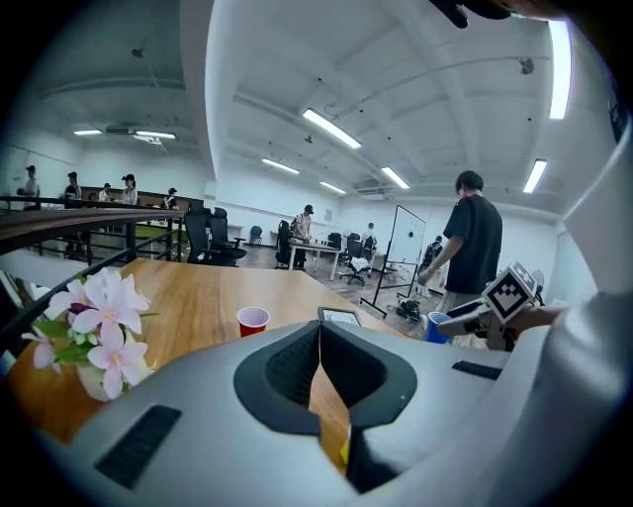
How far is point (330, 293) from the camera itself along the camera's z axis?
2.425 feet

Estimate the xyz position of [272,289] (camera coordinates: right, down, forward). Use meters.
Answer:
(-0.199, 0.179, 0.641)

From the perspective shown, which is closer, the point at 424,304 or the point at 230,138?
the point at 424,304

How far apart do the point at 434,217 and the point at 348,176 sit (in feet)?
11.338

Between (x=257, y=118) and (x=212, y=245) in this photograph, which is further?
(x=257, y=118)

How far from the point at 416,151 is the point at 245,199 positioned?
560.7 centimetres

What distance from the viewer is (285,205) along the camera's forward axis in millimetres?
5825

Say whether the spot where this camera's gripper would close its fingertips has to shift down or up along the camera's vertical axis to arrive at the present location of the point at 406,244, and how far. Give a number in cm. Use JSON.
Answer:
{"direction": "up", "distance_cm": 15.3}

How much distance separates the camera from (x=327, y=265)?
4998mm

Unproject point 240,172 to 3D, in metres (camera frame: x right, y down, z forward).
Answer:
(-2.752, -2.780, 4.720)

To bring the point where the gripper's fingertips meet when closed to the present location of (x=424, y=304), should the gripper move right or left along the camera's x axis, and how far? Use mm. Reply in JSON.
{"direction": "right", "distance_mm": 2469}

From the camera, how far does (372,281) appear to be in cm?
404.3

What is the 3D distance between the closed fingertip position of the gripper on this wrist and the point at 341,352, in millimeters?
35

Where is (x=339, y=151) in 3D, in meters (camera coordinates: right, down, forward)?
(0.619, -2.688, 3.619)

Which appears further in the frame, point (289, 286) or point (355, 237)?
point (355, 237)

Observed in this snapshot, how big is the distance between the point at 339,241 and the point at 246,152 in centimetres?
484.8

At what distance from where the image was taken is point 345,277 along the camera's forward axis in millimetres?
3978

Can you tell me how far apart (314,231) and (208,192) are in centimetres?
441.0

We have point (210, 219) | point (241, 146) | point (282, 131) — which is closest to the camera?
point (210, 219)

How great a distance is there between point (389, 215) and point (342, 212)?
2240mm

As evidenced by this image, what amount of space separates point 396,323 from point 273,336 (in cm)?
250.7

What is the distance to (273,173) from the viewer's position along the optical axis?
5319mm

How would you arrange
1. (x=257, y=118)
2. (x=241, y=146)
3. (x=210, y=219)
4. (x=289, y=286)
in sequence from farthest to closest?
(x=241, y=146) > (x=257, y=118) > (x=210, y=219) > (x=289, y=286)

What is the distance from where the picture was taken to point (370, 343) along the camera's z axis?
6.7cm

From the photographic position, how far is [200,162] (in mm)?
3805

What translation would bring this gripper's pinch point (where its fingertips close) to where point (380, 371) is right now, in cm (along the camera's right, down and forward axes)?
(1.9, -0.2, -6.0)

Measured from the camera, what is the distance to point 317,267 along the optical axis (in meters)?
4.496
